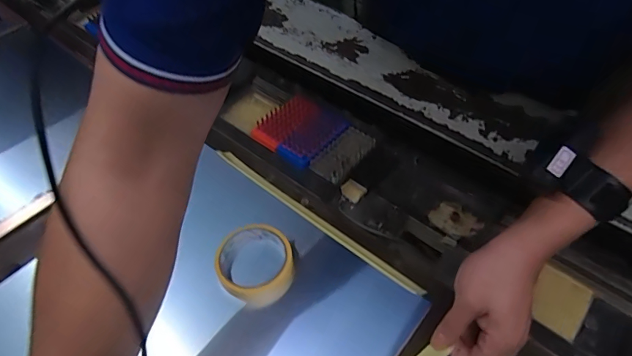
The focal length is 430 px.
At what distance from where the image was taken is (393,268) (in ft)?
1.73

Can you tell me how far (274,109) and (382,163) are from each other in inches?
7.36

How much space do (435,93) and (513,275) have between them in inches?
13.28

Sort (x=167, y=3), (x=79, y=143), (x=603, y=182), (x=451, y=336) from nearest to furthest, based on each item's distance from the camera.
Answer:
(x=167, y=3) → (x=79, y=143) → (x=603, y=182) → (x=451, y=336)

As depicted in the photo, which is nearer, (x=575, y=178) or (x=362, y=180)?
(x=575, y=178)

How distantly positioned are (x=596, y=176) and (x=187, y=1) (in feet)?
1.19

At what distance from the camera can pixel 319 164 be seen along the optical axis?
61.9 centimetres

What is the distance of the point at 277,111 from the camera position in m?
0.67

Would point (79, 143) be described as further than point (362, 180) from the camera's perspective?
No

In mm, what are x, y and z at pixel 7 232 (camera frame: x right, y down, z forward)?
(-404, 71, 561)

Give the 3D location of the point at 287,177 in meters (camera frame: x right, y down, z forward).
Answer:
(-0.041, -0.001, 0.615)

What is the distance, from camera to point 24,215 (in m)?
0.57

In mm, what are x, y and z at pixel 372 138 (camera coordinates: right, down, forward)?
(85, -60, 646)

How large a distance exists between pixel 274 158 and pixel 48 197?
1.041 ft

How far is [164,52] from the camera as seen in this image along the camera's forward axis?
0.838ft

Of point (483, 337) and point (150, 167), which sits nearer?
point (150, 167)

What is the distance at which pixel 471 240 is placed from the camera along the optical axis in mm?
563

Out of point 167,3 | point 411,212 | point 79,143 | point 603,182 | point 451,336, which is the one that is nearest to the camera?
point 167,3

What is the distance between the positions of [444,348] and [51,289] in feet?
1.15

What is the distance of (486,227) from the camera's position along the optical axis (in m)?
0.57

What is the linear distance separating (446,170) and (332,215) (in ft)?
0.61

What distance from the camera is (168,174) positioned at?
306mm

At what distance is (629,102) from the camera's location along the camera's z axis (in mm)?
394
